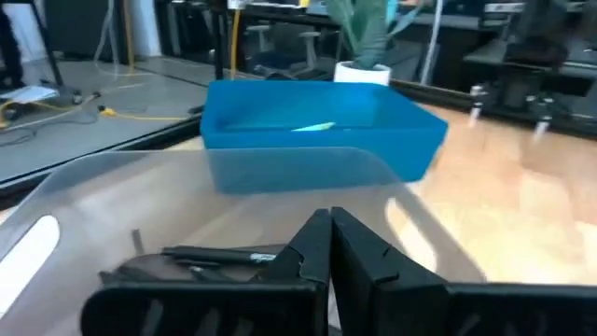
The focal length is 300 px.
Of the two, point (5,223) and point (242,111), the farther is point (242,111).
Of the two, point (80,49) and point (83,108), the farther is point (80,49).
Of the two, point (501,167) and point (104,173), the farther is point (501,167).
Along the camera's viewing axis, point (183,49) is 3986mm out.
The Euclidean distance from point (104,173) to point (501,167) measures 430mm.
